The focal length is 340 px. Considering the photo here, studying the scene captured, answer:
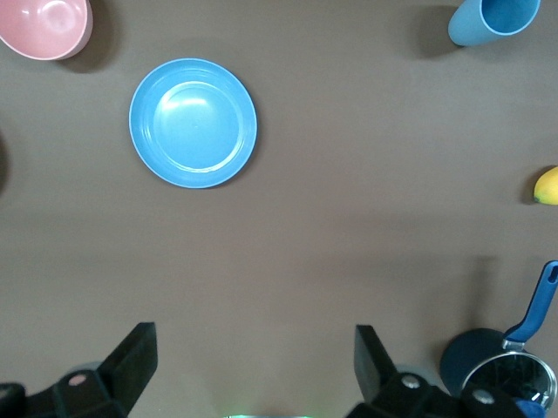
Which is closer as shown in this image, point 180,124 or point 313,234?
point 180,124

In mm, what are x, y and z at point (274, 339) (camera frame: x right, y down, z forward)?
(-13, 243, 635)

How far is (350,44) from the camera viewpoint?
0.529 meters

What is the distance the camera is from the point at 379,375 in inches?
4.49

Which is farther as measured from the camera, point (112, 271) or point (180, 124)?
point (112, 271)

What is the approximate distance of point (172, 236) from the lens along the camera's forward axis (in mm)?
587

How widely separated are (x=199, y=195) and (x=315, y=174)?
0.200 meters

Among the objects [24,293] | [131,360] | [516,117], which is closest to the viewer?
[131,360]

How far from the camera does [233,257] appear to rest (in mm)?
598

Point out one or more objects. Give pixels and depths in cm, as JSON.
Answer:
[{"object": "blue pot", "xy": [510, 379], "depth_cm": 58.9}]

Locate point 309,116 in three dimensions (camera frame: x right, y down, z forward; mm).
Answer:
(47, -154, 550)

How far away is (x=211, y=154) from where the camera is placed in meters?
0.553

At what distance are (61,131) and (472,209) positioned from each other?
0.708m

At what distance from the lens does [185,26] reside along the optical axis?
51.7cm

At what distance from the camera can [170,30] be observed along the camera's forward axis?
1.697 ft

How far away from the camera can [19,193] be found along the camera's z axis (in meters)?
0.564

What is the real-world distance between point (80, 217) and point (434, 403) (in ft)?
2.024

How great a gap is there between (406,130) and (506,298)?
37.7cm
